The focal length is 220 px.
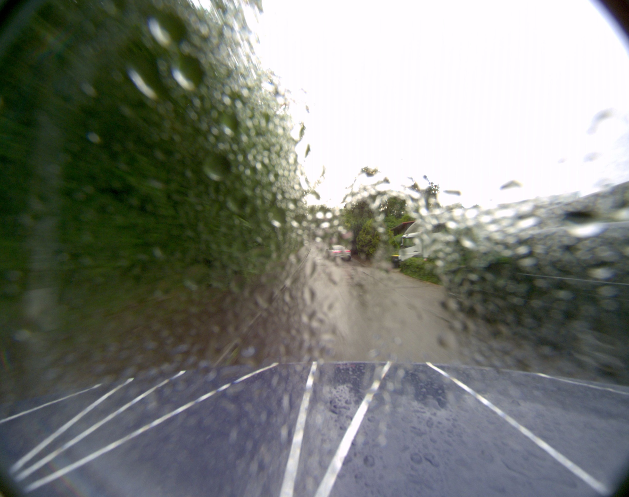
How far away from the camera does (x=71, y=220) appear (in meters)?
2.68

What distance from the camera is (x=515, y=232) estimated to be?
33.7ft

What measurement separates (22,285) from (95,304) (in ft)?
3.71

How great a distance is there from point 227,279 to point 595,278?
838 cm

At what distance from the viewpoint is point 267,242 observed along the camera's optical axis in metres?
12.2

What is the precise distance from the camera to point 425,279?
33.6 feet

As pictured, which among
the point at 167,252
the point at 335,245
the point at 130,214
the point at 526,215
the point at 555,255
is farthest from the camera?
the point at 335,245

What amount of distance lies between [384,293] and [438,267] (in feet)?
11.1

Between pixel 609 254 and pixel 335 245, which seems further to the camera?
pixel 335 245

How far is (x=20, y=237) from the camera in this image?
2676mm

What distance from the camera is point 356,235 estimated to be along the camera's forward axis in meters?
22.3

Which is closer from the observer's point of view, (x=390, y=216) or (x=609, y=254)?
(x=609, y=254)

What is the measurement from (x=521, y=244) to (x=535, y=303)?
936 cm

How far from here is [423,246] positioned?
1348 centimetres

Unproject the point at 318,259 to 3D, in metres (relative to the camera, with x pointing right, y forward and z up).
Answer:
(0.35, 29.06, -1.05)

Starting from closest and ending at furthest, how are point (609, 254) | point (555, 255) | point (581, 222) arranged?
1. point (609, 254)
2. point (555, 255)
3. point (581, 222)

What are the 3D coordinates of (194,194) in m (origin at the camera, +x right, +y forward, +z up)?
(-2.56, 4.64, 1.17)

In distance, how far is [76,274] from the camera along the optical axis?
2526 millimetres

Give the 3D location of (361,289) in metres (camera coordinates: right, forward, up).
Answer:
(2.01, 9.62, -1.67)

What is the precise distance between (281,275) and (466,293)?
346 inches

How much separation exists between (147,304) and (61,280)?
1.73 meters

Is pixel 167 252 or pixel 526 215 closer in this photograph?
pixel 167 252

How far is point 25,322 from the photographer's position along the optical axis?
215cm
